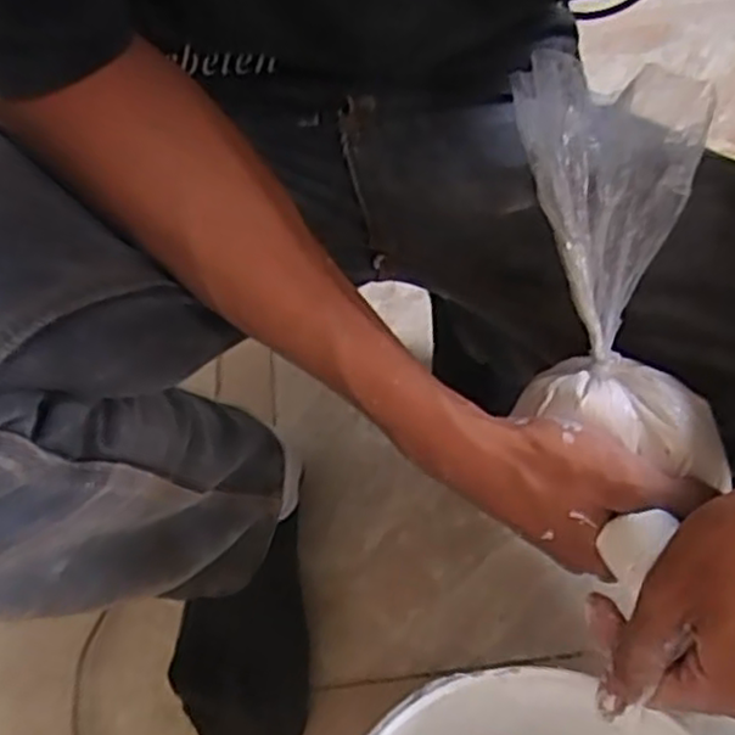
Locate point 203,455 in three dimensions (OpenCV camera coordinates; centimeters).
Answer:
(-9.0, 4.9, 45.3)

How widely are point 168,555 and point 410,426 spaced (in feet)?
0.57

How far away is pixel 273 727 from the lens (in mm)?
536

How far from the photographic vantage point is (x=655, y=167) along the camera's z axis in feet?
1.23

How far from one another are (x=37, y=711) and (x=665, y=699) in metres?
0.41

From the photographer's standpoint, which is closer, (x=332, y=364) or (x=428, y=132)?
(x=332, y=364)

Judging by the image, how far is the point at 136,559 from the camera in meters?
0.43

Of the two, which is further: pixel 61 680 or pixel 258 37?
pixel 61 680

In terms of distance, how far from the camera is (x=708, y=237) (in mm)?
420

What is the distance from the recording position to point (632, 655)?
335mm

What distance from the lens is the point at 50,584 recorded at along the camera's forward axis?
0.36 m

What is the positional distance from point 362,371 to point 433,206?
0.449 feet

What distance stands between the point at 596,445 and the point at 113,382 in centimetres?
20.7

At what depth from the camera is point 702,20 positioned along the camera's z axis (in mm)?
1028

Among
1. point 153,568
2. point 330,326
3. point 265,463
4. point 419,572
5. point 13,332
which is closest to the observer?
point 13,332

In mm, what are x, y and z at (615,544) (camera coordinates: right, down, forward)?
(107, 76, 355)

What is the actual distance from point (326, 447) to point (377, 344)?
1.091ft

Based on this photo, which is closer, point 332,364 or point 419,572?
point 332,364

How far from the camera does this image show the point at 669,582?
0.32m

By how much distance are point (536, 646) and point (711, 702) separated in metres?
0.25

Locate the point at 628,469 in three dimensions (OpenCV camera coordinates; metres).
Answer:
(0.114, 0.045, 0.361)

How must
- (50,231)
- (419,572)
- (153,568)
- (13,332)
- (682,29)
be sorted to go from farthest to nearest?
(682,29), (419,572), (153,568), (50,231), (13,332)

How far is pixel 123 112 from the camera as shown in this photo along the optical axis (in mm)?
315
